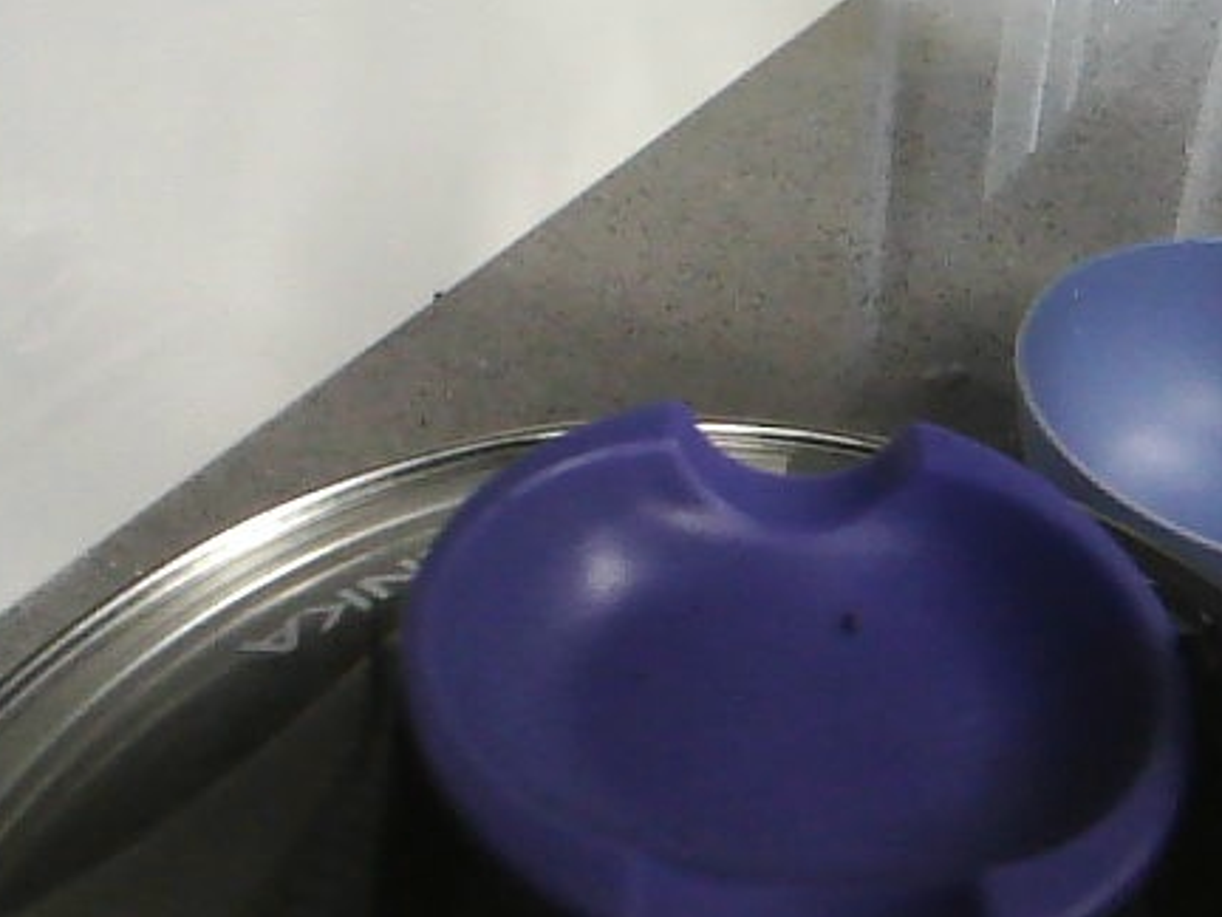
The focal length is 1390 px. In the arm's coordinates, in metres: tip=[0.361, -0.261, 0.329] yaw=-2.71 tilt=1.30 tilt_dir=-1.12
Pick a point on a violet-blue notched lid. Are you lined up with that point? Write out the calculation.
Violet-blue notched lid: at (790, 717)
Spot straight below the gripper: (814, 719)
Error right in the image ≈ -0.002 m
Error up in the image ≈ -0.002 m
Image right, in the arm's axes = (cos(yaw), sin(yaw)) = (cos(-2.71), sin(-2.71)) = (-0.908, -0.418)
Image up, in the arm's axes = (-sin(yaw), cos(yaw)) = (0.418, -0.908)
Move = error right × image right + error up × image up = -0.002 × (-0.908, -0.418) + (-0.002) × (0.418, -0.908) = (0.001, 0.003) m
Goal = tip + move = (0.361, -0.261) + (0.001, 0.003) = (0.362, -0.258) m
Length of the move = √(0.001² + 0.003²) = 0.003 m
Lined up (within 0.02 m)? 0.003 < 0.02, so yes
